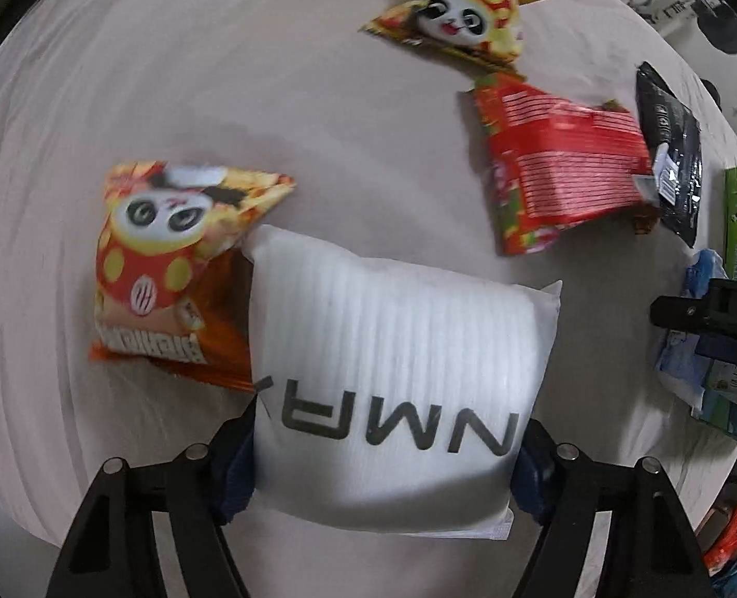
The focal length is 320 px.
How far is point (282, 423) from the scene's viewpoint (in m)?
0.07

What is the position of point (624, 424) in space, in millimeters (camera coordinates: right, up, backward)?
(134, -67, -117)

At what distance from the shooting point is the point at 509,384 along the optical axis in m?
0.07

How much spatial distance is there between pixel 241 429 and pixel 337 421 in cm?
3.0

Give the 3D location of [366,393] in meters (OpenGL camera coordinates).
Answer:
(0.000, -0.022, -0.071)

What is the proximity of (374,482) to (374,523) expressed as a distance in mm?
15

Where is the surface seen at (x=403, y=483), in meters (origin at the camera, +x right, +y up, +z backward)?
(0.008, -0.046, -0.070)

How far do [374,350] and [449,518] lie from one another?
5.4 centimetres

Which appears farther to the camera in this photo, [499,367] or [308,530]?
[308,530]

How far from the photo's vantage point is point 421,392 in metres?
0.07

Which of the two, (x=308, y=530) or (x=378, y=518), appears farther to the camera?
(x=308, y=530)

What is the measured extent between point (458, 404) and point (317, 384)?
0.111 ft

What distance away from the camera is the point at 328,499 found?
0.226 feet

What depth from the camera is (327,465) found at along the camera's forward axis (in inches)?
2.73

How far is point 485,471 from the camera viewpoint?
0.07 meters

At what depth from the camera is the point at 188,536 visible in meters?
0.04

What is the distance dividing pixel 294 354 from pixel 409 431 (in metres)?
0.03

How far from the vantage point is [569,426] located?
0.12 metres

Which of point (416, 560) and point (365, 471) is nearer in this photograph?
point (365, 471)

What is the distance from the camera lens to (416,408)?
71 mm
